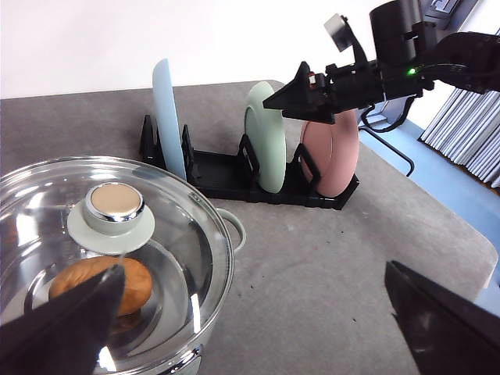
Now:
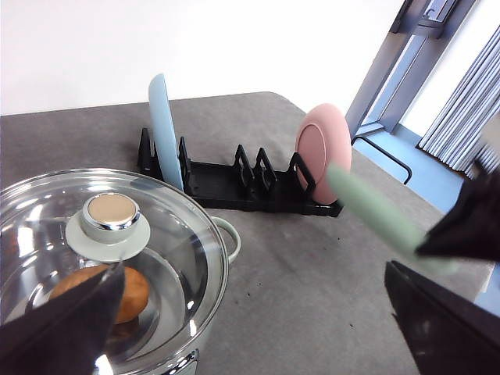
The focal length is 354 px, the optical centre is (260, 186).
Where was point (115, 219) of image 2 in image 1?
[119, 210]
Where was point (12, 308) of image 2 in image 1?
[11, 297]
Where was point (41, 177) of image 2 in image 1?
[41, 164]
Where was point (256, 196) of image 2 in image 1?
[260, 187]
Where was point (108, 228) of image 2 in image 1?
[112, 219]
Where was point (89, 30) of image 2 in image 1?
[91, 12]
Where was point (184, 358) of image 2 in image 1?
[188, 354]
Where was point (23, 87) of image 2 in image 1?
[23, 70]
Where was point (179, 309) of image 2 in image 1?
[182, 304]
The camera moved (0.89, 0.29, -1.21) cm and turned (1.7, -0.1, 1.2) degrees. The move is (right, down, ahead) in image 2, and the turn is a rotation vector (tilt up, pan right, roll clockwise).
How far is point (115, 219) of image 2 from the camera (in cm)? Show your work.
In image 1: (119, 210)
Lens distortion: small
With the camera's turn undone = (119, 210) rotated by (-1.7, 0.1, -1.2) degrees = (120, 224)
Parallax in x = 120 - 115 = 5 px, too small to triangulate
Depth by eye ≈ 30.5 cm
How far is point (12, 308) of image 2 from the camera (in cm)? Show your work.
In image 1: (11, 297)
Lens distortion: small
With the camera's turn undone = (11, 297) rotated by (-1.7, 0.1, -1.2) degrees = (12, 314)
Parallax in y = 314 - 308 = 6 px, too small to triangulate
Depth by eye ≈ 37.2 cm
